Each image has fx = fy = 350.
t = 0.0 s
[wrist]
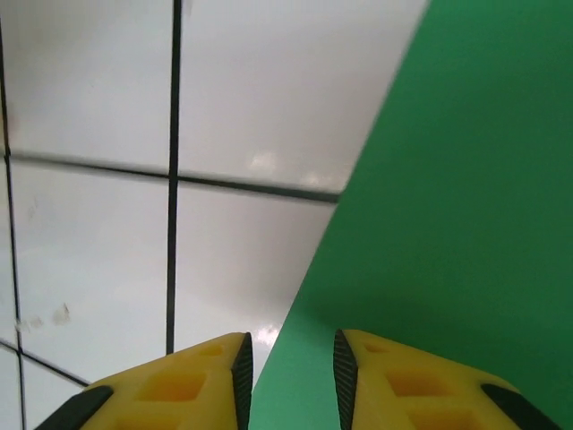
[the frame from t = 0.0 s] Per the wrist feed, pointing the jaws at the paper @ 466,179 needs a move up.
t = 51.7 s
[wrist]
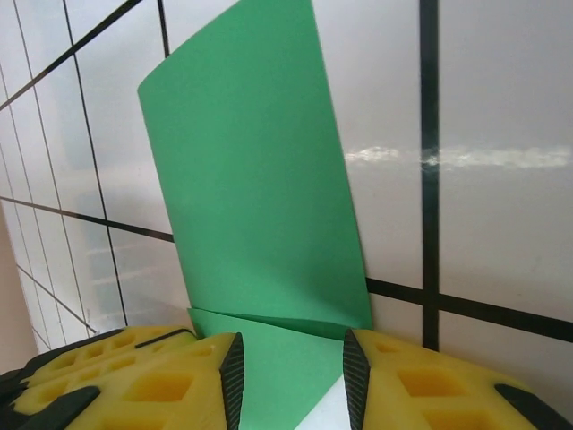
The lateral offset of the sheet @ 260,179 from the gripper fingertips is 0.4 in to the left.
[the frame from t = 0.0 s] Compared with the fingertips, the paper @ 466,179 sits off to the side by 1.6 in to the right.
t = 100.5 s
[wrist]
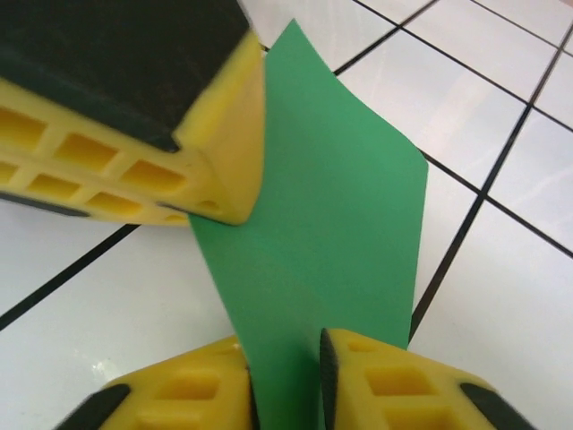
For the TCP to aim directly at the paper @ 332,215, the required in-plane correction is 0.6 in to the right and 0.5 in up.
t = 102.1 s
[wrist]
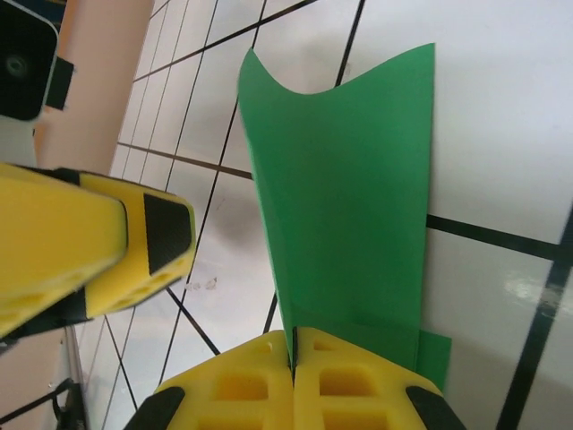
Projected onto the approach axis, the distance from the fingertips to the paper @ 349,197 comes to 2.2 in.
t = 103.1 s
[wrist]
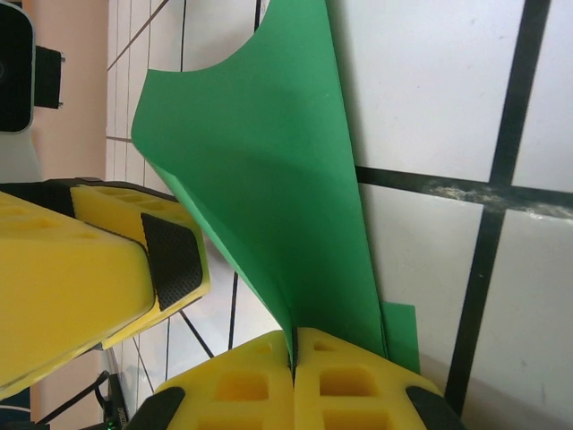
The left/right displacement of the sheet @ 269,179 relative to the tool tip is 0.3 in to the left.
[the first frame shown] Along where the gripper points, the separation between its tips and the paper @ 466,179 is 0.5 in.
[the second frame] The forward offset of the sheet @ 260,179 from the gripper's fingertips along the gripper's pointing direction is 1.5 in.
